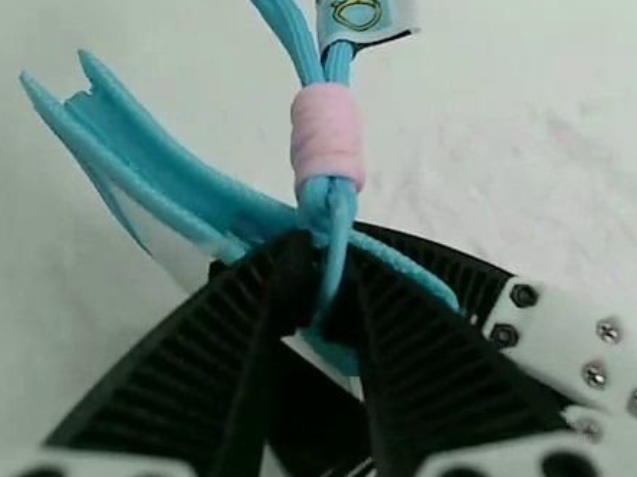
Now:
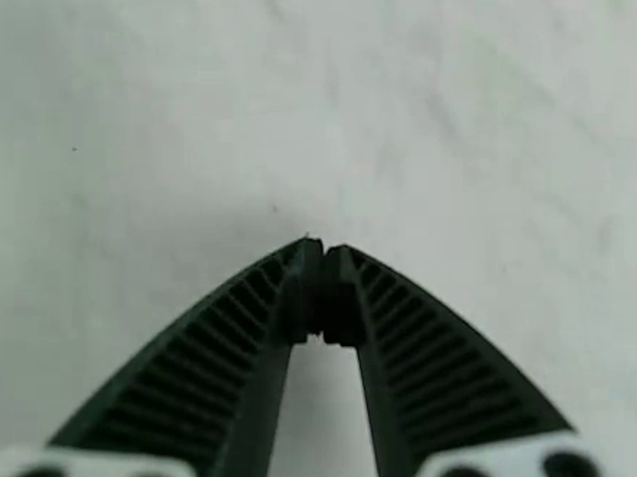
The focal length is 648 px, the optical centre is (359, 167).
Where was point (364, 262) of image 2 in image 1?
on the gripper
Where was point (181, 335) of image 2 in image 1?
on the gripper
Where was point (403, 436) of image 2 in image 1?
on the gripper
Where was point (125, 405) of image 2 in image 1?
on the gripper
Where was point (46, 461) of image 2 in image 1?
on the gripper
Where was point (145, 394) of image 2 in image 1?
on the gripper
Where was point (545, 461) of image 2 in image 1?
on the gripper
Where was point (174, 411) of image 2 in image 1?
on the gripper
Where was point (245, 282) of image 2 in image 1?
on the gripper
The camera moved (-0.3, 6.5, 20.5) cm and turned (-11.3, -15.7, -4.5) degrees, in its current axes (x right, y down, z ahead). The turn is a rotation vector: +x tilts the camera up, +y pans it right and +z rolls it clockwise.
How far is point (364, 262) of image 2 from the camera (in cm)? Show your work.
Same point in image 1: it moves with the camera, so can't triangulate
Estimated depth ≈ 12.8 cm
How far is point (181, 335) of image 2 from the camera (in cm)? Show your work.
Same point in image 1: it moves with the camera, so can't triangulate
Estimated depth ≈ 10.2 cm
